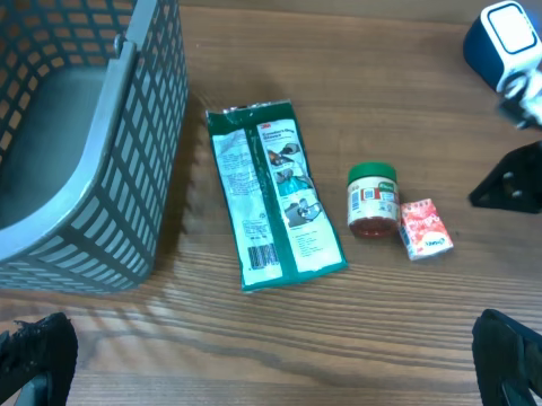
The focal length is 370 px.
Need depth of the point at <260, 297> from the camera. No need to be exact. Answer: Depth: 46 centimetres.
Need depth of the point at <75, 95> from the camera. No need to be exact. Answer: Depth: 59 centimetres.
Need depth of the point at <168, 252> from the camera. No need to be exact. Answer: Depth: 49 centimetres.
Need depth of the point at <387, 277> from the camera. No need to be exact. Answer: Depth: 47 centimetres.
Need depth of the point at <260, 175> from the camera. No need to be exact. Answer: Depth: 52 centimetres.
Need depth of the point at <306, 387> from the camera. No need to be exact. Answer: Depth: 42 centimetres.
